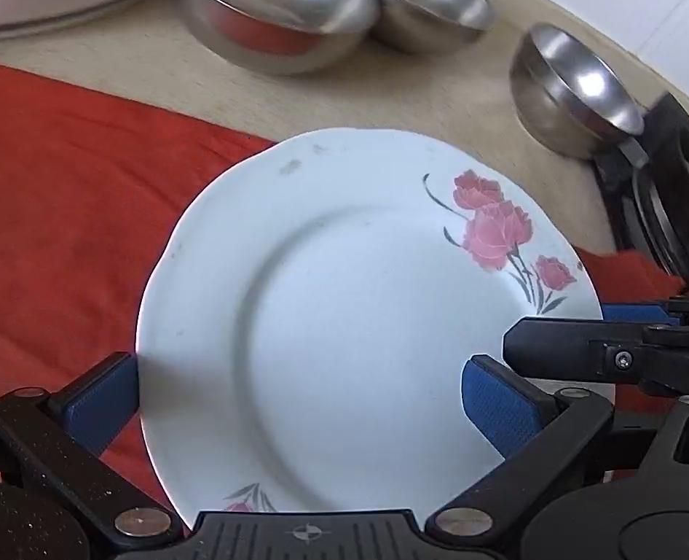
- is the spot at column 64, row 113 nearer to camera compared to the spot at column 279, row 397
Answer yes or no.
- no
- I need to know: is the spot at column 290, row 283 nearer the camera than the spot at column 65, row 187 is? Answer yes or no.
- yes
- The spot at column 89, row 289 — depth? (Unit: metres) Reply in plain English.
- The spot at column 89, row 289 sits about 0.176 metres away.
